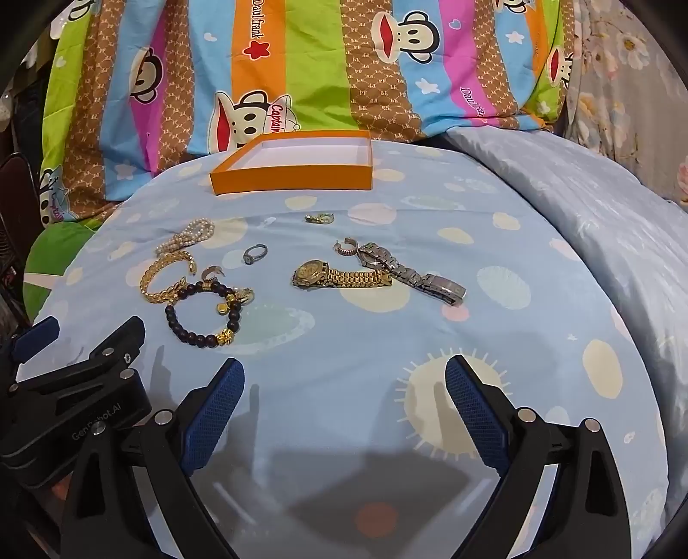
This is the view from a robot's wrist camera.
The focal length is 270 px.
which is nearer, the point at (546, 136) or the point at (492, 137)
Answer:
The point at (492, 137).
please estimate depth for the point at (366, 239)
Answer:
22.9 centimetres.
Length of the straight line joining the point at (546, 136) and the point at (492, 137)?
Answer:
43.6 centimetres.
